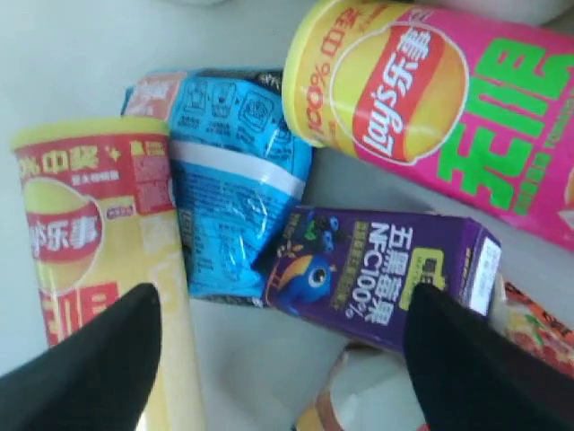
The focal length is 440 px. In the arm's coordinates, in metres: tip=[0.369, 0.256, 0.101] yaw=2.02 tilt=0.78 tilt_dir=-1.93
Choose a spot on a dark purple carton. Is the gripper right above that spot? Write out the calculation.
Dark purple carton: at (386, 270)
Spot straight below the gripper: (357, 305)
Offset right in the picture ≈ 0.011 m
Offset up in the picture ≈ 0.013 m
Picture right, in the arm's axes = (cos(yaw), sin(yaw)) = (cos(2.02), sin(2.02)) = (-0.434, 0.901)
Picture up, in the arm's axes = (-sin(yaw), cos(yaw)) = (-0.901, -0.434)
Move = offset right * picture right + offset up * picture up = 0.011 * (-0.434, 0.901) + 0.013 * (-0.901, -0.434) = (-0.016, 0.004) m
Target = tip + move = (0.369, 0.256) + (-0.016, 0.004) = (0.353, 0.260) m
Length of the move = sqrt((-0.016)^2 + 0.004^2) = 0.016 m
Lined up (within 0.02 m)? 0.016 < 0.02, so yes
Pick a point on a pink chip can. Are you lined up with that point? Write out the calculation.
Pink chip can: at (466, 118)
Spot straight below the gripper: (357, 305)
Offset right in the picture ≈ 0.043 m
Offset up in the picture ≈ 0.059 m
Picture right, in the arm's axes = (cos(yaw), sin(yaw)) = (cos(2.02), sin(2.02)) = (-0.434, 0.901)
Picture up, in the arm's axes = (-sin(yaw), cos(yaw)) = (-0.901, -0.434)
Move = offset right * picture right + offset up * picture up = 0.043 * (-0.434, 0.901) + 0.059 * (-0.901, -0.434) = (-0.072, 0.013) m
Target = tip + move = (0.369, 0.256) + (-0.072, 0.013) = (0.297, 0.269) m
Length of the move = sqrt((-0.072)^2 + 0.013^2) = 0.073 m
Lined up (within 0.02 m)? 0.073 >= 0.02, so no
